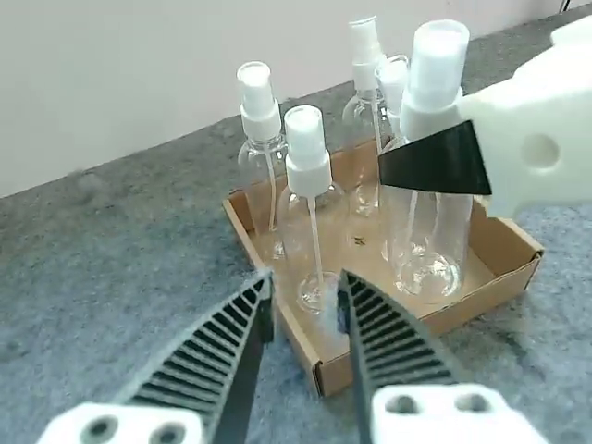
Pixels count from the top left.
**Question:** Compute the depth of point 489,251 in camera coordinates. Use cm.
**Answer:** 27.9 cm.

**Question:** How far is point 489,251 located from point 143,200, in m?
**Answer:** 0.290 m.

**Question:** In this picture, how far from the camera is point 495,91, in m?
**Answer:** 0.121 m.

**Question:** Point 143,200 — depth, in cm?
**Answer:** 38.3 cm.

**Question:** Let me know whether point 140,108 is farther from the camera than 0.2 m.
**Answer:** Yes.

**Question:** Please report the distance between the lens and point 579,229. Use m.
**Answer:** 0.301 m.

